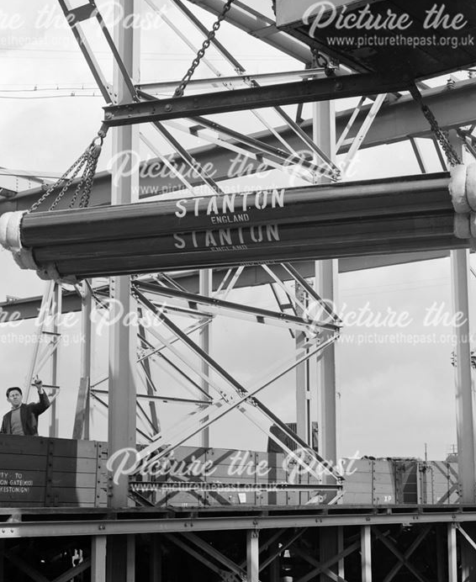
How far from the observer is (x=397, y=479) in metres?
21.8

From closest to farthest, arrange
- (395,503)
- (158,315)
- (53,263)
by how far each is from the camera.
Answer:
(53,263)
(158,315)
(395,503)

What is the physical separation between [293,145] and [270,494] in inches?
293

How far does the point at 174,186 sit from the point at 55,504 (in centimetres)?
926

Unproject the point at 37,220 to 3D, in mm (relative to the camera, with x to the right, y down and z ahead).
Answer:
(-1705, -596, 8504)

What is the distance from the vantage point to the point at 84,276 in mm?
8904

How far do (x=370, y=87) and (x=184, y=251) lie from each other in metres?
2.16

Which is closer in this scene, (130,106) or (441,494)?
(130,106)

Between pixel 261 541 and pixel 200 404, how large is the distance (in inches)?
178

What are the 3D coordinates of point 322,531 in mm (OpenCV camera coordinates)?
(1487, 4224, 17440)

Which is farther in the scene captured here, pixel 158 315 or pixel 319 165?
pixel 319 165

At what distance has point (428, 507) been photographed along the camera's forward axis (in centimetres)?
1918

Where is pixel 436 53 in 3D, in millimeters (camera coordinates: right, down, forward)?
(1690, -2018, 8558)

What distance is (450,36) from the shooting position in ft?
27.5

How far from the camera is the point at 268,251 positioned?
832 cm

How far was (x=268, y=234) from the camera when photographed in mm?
8113

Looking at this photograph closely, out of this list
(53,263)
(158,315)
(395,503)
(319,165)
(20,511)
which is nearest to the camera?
(53,263)

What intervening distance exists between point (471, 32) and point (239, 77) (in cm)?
313

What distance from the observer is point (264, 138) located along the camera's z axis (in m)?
21.2

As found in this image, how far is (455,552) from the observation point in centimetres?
1959

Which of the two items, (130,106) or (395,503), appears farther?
(395,503)

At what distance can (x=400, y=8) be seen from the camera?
8317mm

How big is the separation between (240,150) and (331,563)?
7.19 metres
